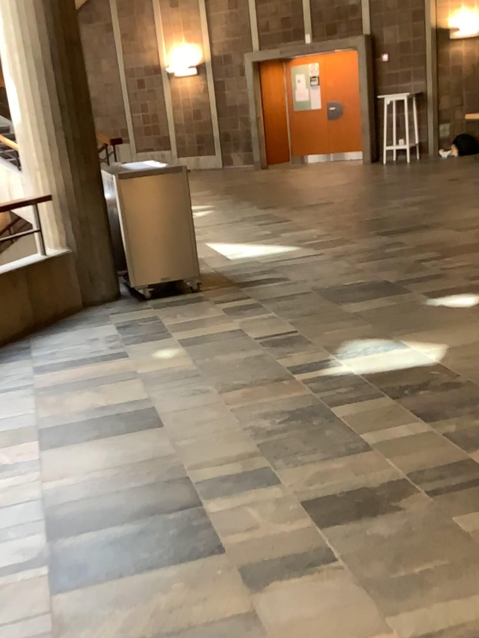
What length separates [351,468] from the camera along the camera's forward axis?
3.20m

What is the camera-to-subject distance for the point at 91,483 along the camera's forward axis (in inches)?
130

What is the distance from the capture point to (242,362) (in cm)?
459

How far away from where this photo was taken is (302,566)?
2569 millimetres

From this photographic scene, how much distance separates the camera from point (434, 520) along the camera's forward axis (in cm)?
275

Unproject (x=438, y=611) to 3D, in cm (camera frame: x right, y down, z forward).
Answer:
(57, 84, 227)

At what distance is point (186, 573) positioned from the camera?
2.60 meters

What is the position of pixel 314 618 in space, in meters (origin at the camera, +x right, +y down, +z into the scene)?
(0.22, 0.88, 2.29)

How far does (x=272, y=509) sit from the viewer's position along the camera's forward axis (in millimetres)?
2949

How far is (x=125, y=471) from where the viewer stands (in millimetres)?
3371

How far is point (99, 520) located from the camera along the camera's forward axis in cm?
299

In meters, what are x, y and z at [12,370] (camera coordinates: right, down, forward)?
(-1.40, 0.32, 4.90)
